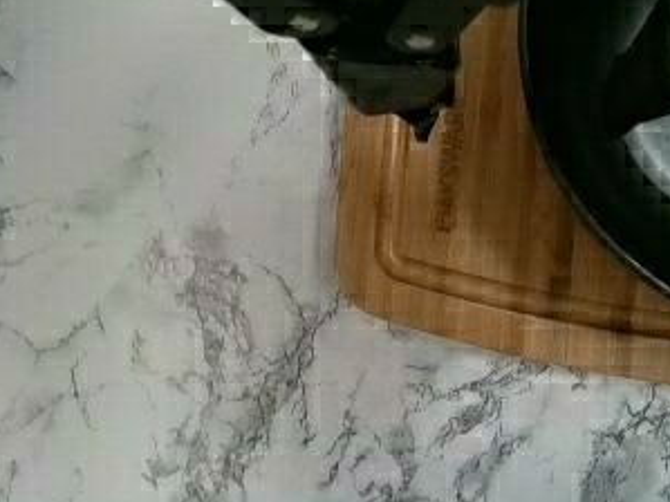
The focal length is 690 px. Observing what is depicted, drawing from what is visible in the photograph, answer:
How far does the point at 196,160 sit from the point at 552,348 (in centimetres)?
15.9

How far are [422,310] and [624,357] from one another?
7.2 centimetres

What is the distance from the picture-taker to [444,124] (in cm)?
24.9

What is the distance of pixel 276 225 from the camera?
0.280m

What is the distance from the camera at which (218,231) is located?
28.5cm

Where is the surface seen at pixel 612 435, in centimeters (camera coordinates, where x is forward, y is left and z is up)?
(25.1, -10.3, -6.9)

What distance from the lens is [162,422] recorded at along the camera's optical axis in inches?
11.26

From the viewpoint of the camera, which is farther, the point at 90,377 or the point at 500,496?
the point at 90,377

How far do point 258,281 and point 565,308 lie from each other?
4.70 inches

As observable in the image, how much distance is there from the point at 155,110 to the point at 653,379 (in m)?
0.219

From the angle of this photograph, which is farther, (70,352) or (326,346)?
(70,352)

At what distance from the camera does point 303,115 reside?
280mm

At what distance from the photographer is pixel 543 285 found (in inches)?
9.47

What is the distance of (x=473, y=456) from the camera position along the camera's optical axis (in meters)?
0.260

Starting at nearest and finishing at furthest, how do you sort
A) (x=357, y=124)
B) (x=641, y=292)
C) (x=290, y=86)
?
(x=641, y=292) → (x=357, y=124) → (x=290, y=86)

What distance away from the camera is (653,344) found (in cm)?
23.2

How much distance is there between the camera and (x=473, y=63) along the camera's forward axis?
249mm

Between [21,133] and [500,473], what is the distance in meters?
0.241

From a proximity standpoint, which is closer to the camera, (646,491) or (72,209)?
(646,491)

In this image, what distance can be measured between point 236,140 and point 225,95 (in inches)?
0.76

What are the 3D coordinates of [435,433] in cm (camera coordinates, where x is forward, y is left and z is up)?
(26.3, -3.9, -7.0)

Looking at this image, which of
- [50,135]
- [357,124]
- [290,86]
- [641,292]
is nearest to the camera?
[641,292]

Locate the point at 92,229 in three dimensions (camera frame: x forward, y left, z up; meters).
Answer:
(0.296, 0.099, 0.009)
